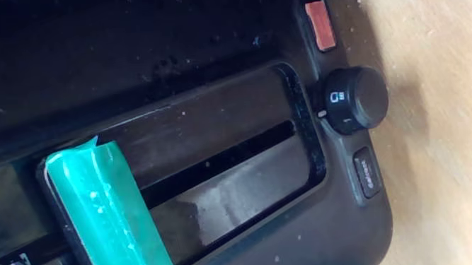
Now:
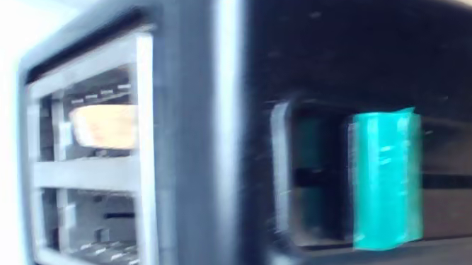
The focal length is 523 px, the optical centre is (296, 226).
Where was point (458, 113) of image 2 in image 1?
[215, 70]
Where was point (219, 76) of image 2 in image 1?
out of view
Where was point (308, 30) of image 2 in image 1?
out of view
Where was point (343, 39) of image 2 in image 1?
out of view
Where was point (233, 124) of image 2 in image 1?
out of view
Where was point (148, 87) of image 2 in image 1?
out of view
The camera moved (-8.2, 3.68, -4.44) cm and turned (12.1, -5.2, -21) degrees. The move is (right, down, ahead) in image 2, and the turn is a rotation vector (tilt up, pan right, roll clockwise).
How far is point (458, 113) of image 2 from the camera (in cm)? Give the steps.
In image 1: (215, 70)
Lens distortion: small
With the camera's turn undone = (215, 70) rotated by (-12.1, 5.2, 21) degrees = (303, 174)
Shift in x = 303 - 458 = -155 px
Pixels from centre = 303 - 296 = 7 px
Depth = (focal length * move right - pixels from centre * move ahead) / shift = (523 * (-8.2) - 7 * (-4.44)) / (-155) = (-4288.6 - (-31.08)) / (-155) = -4257.52 / (-155) = 27.5 cm
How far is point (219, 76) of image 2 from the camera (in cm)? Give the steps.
In image 1: out of view, so can't triangulate
Estimated depth: about 20.2 cm
